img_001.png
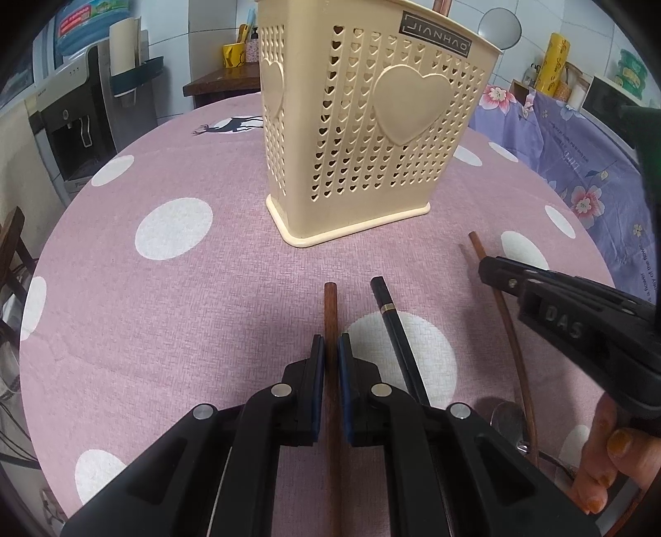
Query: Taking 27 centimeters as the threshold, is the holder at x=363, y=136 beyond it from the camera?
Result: No.
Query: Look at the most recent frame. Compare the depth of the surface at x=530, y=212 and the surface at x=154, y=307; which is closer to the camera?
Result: The surface at x=154, y=307.
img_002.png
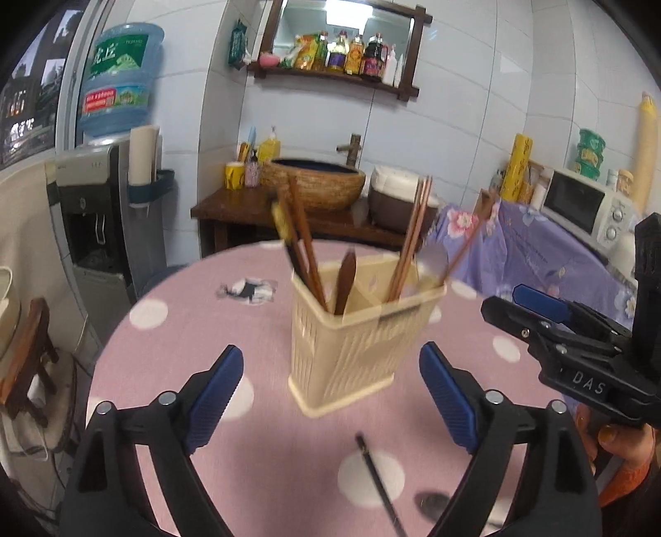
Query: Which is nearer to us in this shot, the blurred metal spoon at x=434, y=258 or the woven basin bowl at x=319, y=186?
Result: The blurred metal spoon.
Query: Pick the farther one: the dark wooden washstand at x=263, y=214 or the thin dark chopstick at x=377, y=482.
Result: The dark wooden washstand.
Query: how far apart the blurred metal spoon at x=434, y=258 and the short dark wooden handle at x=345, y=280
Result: 9.8 centimeters.
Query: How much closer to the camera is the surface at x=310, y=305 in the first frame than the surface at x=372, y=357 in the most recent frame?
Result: 8.9 centimeters.
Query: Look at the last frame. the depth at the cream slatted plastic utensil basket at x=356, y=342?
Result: 19.9 centimeters.
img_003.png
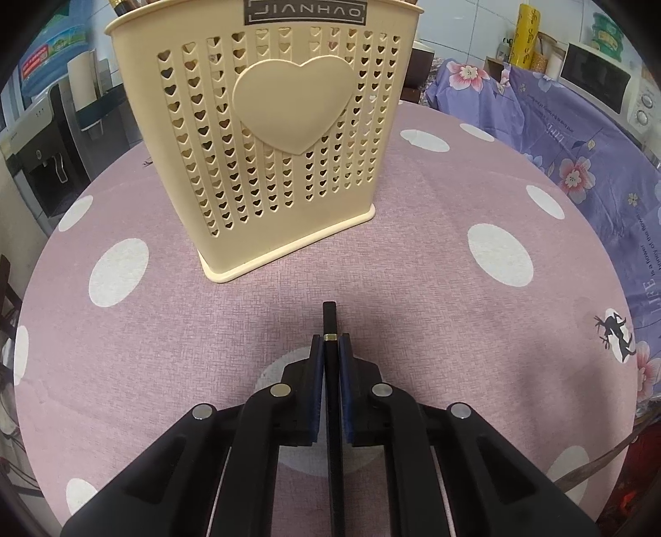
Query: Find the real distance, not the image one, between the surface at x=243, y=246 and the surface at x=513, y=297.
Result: 19.0 centimeters.
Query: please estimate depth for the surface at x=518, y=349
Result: 13.0 centimeters.
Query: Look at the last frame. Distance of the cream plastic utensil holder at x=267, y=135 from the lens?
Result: 9.5 centimeters.
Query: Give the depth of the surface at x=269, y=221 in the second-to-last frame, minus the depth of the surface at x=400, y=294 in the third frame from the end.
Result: 61.5 centimeters.
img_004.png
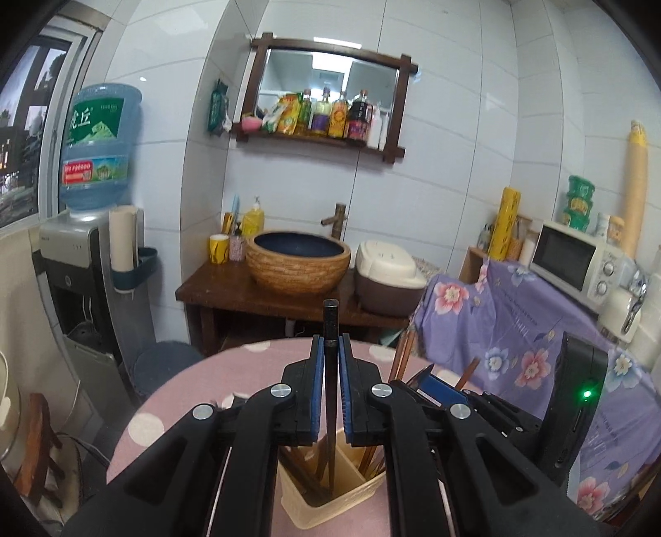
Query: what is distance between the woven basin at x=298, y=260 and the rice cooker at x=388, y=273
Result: 27.2 centimeters.
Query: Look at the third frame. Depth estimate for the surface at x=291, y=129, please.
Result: 9.8 centimeters.
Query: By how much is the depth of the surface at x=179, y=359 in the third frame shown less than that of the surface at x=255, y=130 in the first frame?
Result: 15.3 centimeters.
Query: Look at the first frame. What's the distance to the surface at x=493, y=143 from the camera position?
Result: 38.9 centimeters.
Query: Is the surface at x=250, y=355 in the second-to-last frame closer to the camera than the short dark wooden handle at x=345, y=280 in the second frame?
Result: Yes.
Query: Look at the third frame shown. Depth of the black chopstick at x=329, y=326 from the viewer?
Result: 13.3 centimeters.
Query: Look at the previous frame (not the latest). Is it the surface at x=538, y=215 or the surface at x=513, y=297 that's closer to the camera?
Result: The surface at x=513, y=297.
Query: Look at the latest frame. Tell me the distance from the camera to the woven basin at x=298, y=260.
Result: 75.3 centimeters.
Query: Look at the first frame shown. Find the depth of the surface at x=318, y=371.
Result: 9.0 centimeters.
